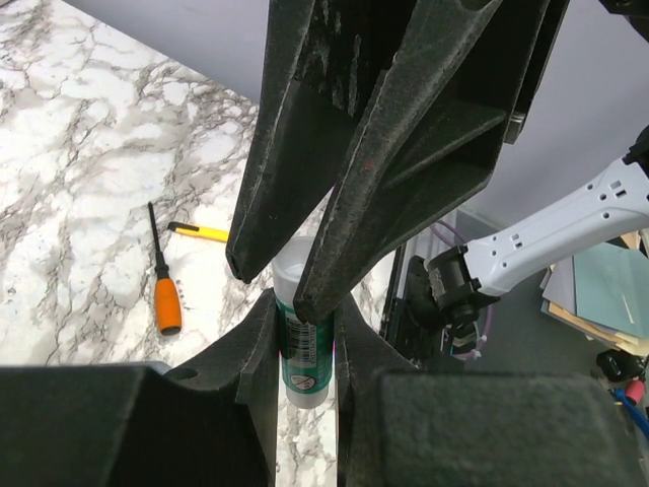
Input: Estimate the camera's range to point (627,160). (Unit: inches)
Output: Looks like 14.5 in.
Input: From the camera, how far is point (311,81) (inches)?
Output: Maybe 4.2 in.
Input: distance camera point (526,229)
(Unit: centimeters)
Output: The depth is 43.2 cm.
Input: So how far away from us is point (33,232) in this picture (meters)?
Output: That's 0.454 m.
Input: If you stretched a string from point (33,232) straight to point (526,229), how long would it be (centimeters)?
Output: 55.7 cm
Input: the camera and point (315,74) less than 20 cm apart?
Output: Yes
